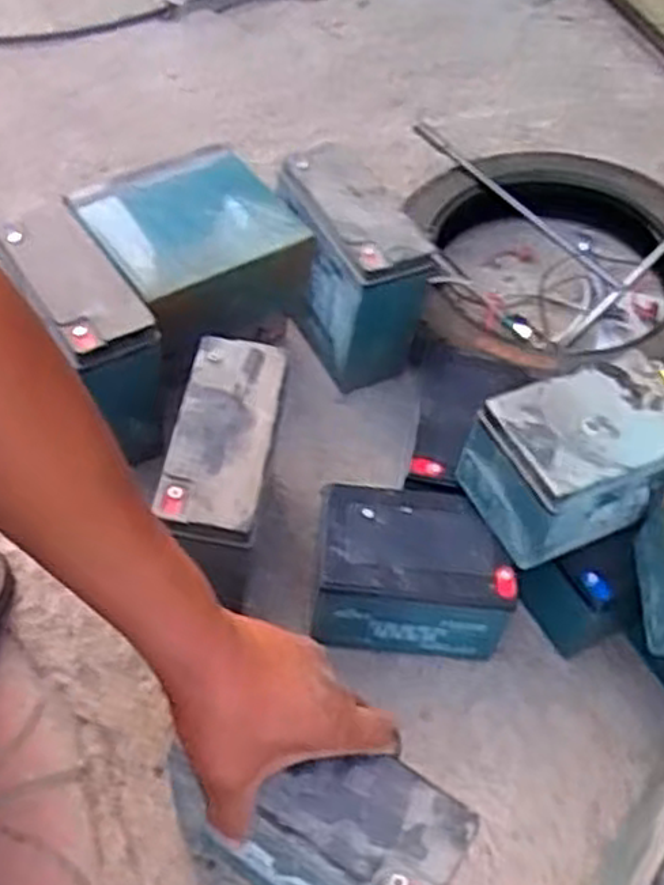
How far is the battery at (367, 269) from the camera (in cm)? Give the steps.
Opposite edges: (330, 145), (366, 388)
Actual size ≈ 24.2 cm
Size in the image = √((366 - 330)² + (388 - 145)²) = 246 px
Focal length ≈ 960 px
Depth = focal length · actual size / size in the image = 960 · 24.2 / 246 = 94.4 cm
